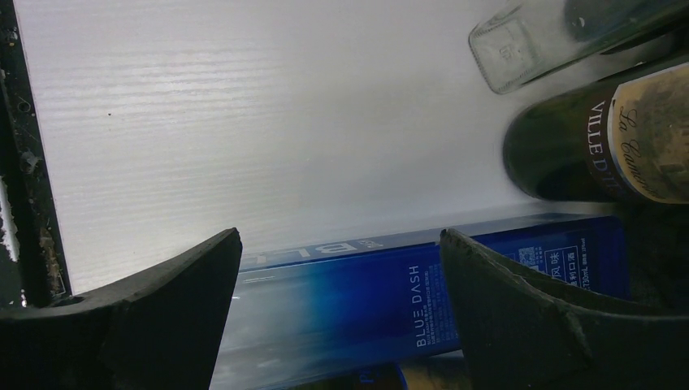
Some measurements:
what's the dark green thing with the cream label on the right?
it's a glass bottle, probably wine.
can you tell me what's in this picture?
two dark gripper fingers are in front of a blue and silver box, with glass bottles at the right and a plain white surface behind.
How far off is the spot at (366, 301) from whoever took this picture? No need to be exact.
176 mm.
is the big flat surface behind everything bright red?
no, it's white.
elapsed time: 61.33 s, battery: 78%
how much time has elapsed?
61.33 s
